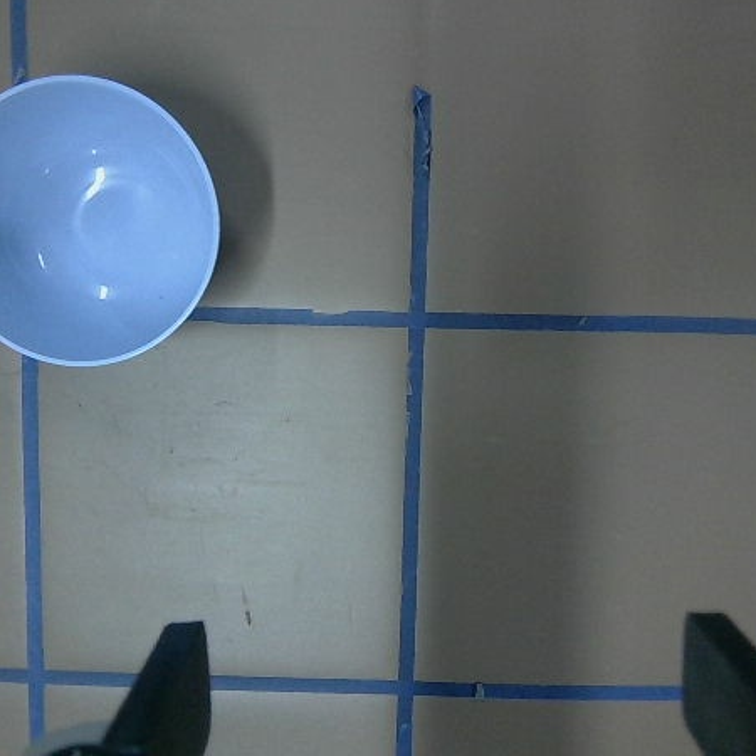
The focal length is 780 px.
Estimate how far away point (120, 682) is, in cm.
50.9
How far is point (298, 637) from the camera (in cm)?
50.5
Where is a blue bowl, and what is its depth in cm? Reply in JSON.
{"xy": [78, 227], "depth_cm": 47.0}
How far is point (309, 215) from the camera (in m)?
0.48
